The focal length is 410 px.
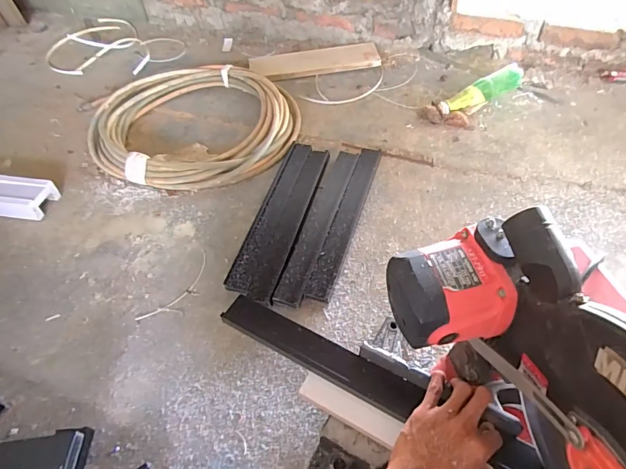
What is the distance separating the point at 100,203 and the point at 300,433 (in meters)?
0.594

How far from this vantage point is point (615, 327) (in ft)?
0.933

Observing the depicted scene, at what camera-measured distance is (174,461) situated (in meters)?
0.572

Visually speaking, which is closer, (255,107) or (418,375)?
(418,375)

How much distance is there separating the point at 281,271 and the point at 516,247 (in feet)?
1.400

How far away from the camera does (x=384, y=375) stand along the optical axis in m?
0.525

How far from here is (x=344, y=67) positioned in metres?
1.085

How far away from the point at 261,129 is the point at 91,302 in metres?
0.475

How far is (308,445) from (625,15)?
5.257 feet

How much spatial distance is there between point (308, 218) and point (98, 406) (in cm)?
44.8

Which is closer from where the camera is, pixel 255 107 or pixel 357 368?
pixel 357 368

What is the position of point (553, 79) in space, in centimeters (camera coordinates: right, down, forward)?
(62.2, -40.0, 103.0)

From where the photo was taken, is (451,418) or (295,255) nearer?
(451,418)

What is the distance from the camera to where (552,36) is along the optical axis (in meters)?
1.018

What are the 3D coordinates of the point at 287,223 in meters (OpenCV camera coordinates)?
(-0.046, -0.022, 0.790)

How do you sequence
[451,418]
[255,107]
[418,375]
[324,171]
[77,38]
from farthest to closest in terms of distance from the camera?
[77,38] > [255,107] > [324,171] > [418,375] > [451,418]

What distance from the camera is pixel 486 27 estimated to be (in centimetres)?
106.2

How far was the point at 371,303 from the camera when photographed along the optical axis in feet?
2.285

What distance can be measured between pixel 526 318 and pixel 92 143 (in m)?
0.910

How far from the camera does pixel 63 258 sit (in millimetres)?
772

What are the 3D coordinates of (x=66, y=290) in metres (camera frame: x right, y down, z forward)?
(-0.421, 0.097, 0.740)

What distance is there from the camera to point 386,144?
0.921 m

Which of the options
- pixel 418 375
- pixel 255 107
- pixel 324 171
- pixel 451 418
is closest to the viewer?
pixel 451 418
